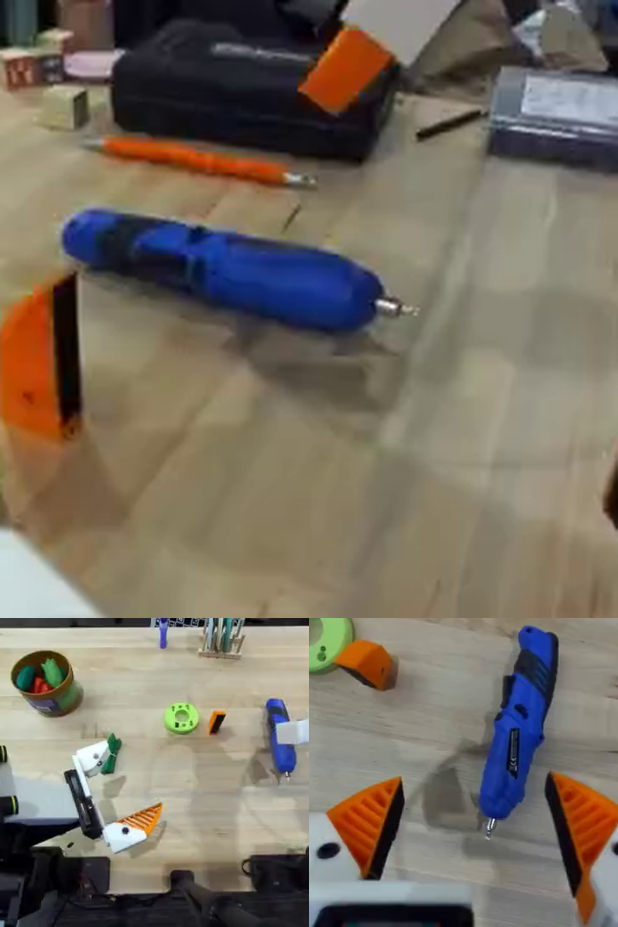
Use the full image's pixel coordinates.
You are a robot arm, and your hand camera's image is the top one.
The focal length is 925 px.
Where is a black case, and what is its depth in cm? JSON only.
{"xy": [247, 78], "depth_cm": 77.4}
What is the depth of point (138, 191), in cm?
71.9
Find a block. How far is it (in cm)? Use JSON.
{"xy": [39, 360], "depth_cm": 44.0}
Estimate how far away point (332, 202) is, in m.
0.718
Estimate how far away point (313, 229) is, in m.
0.674
